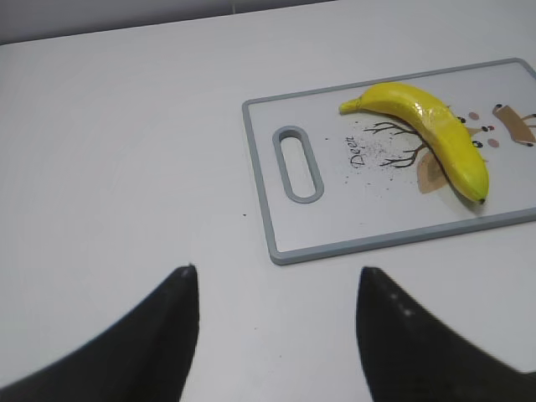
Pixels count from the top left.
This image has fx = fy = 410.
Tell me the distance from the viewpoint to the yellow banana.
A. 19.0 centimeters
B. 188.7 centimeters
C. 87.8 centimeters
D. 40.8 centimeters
D
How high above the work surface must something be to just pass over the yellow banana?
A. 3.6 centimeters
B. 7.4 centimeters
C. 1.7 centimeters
A
